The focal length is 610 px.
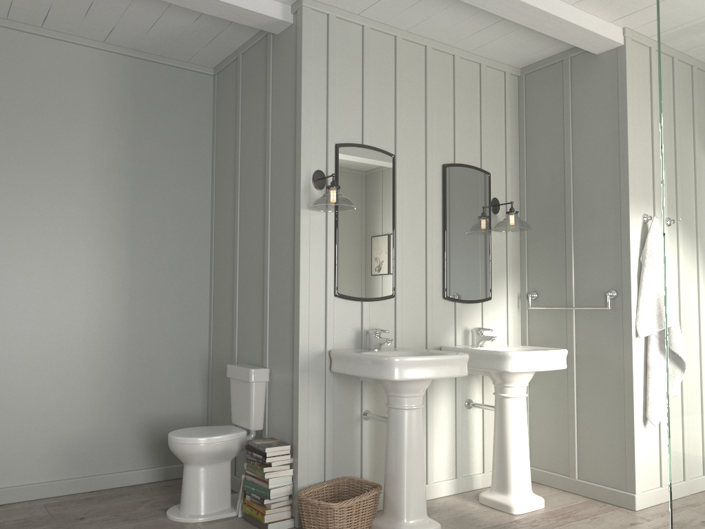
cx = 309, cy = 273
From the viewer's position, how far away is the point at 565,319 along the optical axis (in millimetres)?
3841

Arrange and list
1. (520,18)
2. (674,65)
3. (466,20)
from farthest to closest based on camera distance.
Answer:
(466,20)
(520,18)
(674,65)

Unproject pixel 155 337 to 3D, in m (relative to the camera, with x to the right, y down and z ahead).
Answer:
(-1.00, 0.41, 3.94)

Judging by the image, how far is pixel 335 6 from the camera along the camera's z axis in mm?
3357

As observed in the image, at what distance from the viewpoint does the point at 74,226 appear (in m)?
3.70

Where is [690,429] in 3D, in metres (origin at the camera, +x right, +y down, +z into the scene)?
(0.92, 0.38, 1.47)

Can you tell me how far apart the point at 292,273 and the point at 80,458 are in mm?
1750

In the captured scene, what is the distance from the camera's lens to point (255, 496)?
312 centimetres

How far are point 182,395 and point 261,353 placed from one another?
84 cm

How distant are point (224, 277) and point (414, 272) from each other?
1.24 meters

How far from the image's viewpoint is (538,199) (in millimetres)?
4047

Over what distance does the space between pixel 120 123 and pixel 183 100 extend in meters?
0.47

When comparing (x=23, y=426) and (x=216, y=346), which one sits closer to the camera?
(x=23, y=426)

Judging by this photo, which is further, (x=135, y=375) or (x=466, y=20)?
(x=135, y=375)

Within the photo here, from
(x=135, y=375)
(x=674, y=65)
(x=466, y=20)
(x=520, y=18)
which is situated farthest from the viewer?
(x=135, y=375)

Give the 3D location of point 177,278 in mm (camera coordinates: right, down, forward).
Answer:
(-877, 30, 4043)

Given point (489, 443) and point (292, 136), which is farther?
point (489, 443)

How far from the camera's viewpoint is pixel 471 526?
3148mm

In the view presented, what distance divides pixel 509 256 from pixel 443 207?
0.66 meters

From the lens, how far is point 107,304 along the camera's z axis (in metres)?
3.79

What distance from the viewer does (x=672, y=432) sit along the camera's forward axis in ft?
4.94

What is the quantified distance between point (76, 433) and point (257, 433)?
1.11m

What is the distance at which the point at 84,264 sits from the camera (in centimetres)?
372
